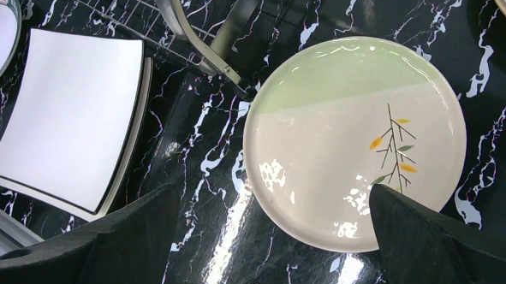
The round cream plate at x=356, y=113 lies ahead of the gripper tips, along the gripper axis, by sixteen centimetres.
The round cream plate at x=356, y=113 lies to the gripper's right.
